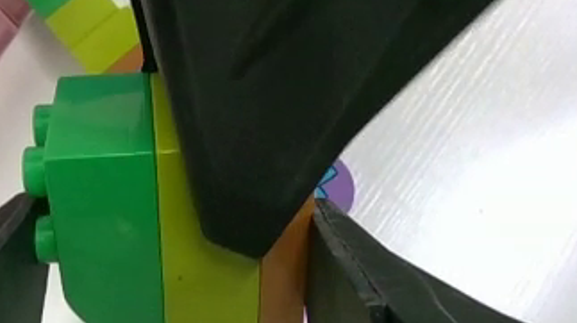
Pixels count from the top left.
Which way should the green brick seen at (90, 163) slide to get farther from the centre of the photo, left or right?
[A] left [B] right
[A]
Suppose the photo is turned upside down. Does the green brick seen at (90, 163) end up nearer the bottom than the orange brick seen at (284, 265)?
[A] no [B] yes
[B]
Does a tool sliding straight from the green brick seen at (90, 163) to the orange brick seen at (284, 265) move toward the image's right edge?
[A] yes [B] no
[A]
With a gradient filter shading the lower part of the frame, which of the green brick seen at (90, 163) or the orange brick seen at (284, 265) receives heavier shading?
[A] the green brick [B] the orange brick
[B]
